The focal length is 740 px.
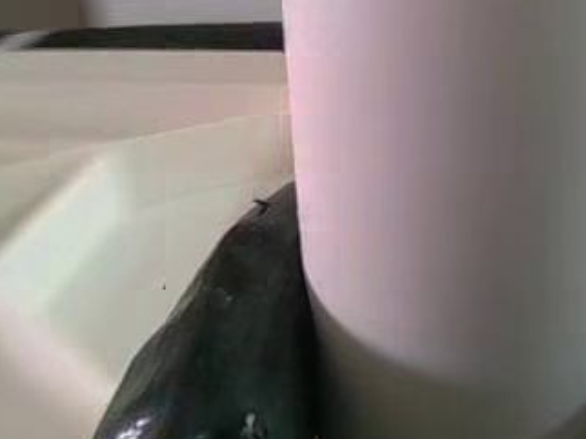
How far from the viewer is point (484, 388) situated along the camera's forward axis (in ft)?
0.205

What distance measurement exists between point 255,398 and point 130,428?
0.010 m

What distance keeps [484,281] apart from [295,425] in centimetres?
2.1

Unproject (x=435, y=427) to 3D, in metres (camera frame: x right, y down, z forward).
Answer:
(0.013, 0.018, 0.066)

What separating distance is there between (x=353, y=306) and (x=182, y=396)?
0.016 metres

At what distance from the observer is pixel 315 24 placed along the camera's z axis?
5.9 centimetres

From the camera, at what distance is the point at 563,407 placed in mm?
63

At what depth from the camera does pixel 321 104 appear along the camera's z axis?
6.1 cm

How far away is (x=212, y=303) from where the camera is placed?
0.069 m

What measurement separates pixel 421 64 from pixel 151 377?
0.034m

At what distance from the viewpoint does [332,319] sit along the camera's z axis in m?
0.068

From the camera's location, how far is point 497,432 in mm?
64

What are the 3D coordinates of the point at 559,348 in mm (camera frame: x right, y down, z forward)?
(22, 11, 60)

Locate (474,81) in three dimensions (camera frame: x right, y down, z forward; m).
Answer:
(0.013, -0.010, 0.053)

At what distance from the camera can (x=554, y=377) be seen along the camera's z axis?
62mm

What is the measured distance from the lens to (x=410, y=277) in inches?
2.37
